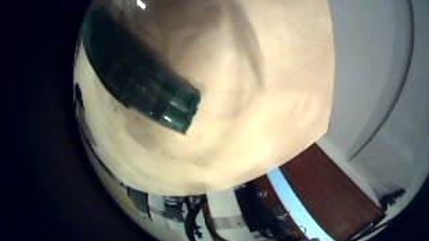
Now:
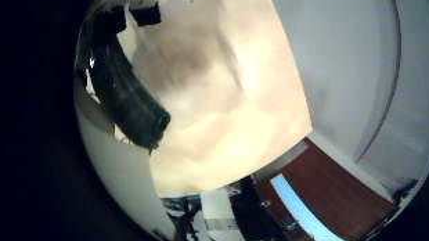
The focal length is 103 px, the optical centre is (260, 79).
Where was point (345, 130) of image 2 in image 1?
[343, 128]
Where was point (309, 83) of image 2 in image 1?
hidden
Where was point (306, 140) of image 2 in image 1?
hidden
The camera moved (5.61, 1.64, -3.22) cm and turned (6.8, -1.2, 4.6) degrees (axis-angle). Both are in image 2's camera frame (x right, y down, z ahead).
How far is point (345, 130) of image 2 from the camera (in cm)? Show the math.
Match in image 1: (343, 128)
Lens distortion: too large to triangulate
Estimated depth ≈ 67.2 cm
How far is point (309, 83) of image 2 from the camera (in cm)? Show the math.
Match in image 1: hidden, so can't triangulate
Estimated depth ≈ 87.7 cm
